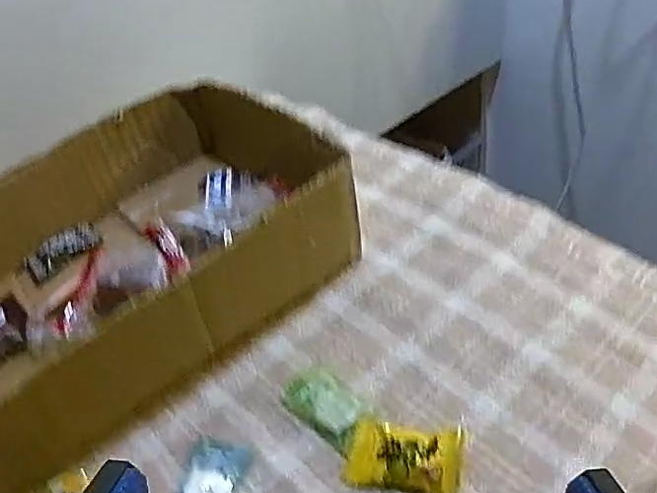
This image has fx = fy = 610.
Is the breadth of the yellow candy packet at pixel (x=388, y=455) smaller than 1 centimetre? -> no
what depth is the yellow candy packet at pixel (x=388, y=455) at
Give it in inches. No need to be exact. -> Around 9 inches.
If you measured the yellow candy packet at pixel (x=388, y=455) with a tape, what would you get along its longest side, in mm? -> I'd put the yellow candy packet at pixel (x=388, y=455) at 47 millimetres.
